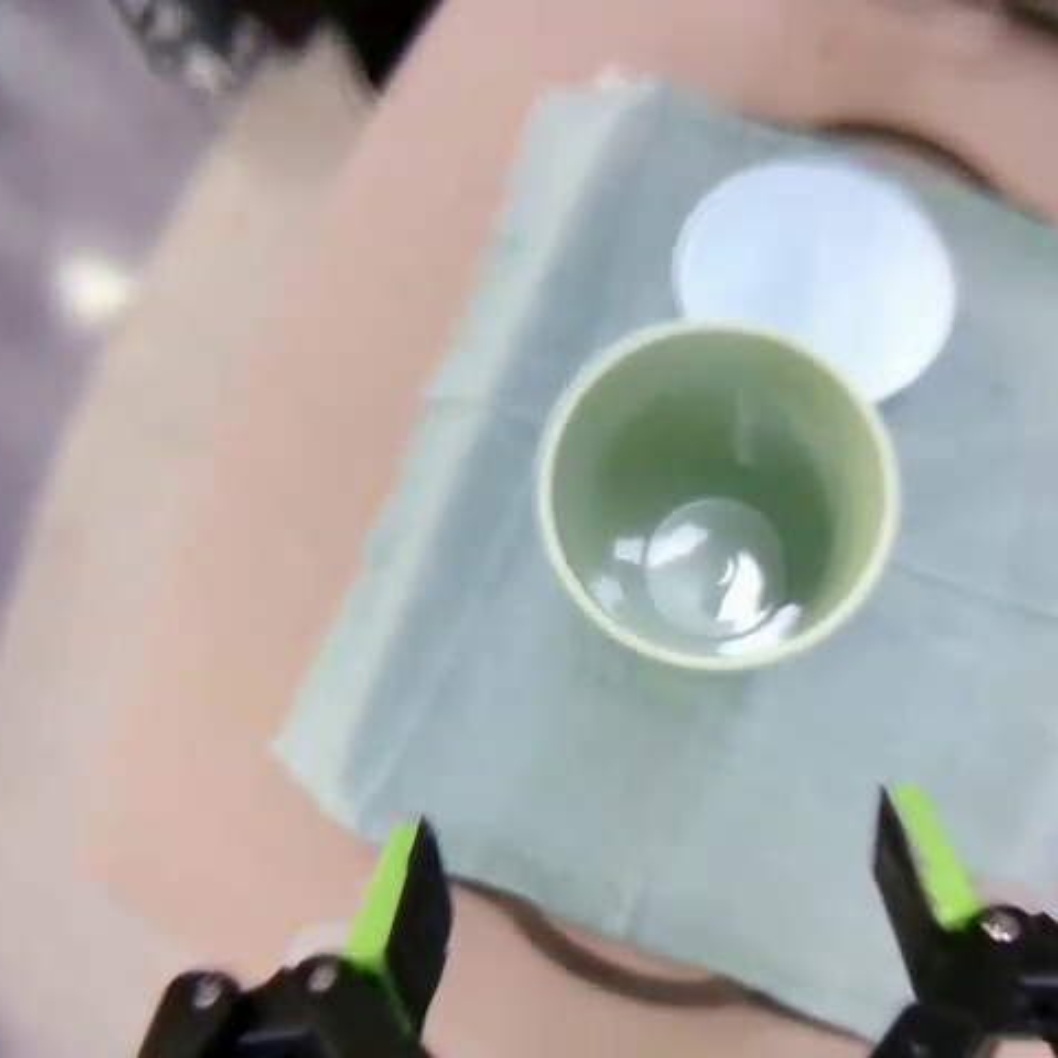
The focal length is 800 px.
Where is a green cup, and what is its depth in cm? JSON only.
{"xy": [721, 486], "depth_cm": 33.4}
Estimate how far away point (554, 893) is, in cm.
32.4
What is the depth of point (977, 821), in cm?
30.5
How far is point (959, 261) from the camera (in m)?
0.349
